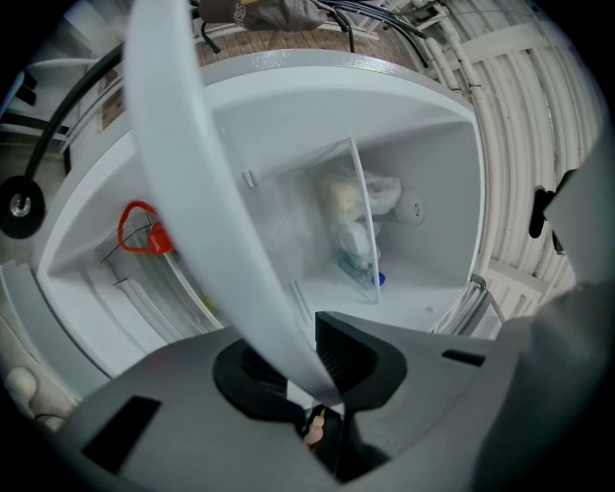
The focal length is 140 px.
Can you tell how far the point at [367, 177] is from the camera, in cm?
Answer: 37.1
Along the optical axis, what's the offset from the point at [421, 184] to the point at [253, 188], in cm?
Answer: 14.2
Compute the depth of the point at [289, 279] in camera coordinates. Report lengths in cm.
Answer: 58.3
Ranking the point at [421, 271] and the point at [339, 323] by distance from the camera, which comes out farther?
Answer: point at [421, 271]
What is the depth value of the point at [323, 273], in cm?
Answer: 57.9
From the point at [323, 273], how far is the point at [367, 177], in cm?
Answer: 38.4
